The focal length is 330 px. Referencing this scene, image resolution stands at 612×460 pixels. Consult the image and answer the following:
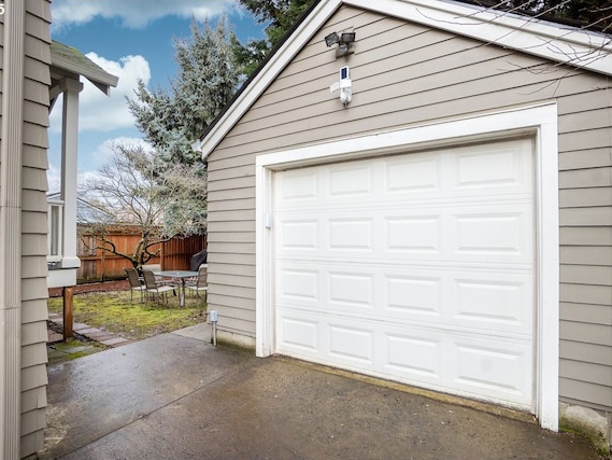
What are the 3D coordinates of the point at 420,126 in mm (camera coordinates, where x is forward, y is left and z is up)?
(3254, -1097, 998)

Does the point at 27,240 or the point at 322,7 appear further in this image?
the point at 322,7

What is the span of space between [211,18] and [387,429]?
51.1 feet

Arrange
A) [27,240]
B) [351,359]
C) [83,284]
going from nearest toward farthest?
[27,240]
[351,359]
[83,284]

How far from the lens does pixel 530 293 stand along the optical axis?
2.88 m

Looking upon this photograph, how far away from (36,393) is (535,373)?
383cm

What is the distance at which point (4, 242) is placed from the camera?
83.6 inches

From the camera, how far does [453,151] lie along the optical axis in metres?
3.24

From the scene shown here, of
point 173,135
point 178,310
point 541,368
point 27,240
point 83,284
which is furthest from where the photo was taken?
point 173,135

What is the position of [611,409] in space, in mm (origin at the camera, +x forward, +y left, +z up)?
(2508, -2243, -1321)

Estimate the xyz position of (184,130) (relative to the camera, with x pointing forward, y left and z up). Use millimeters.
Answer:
(12990, 4782, 3879)

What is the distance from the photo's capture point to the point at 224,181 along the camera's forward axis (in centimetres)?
466

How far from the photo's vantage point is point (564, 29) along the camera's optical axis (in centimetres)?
264

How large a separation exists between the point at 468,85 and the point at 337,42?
1.46 m

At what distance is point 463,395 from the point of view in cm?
315

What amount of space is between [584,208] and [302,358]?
10.5ft

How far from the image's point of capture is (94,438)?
2546mm

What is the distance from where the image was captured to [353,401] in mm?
3163

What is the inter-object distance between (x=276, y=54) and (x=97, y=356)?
450 centimetres

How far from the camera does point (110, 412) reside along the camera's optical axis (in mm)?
2946

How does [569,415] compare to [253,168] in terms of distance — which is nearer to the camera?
[569,415]

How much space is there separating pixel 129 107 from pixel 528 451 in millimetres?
15059

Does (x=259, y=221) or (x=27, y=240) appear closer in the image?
(x=27, y=240)
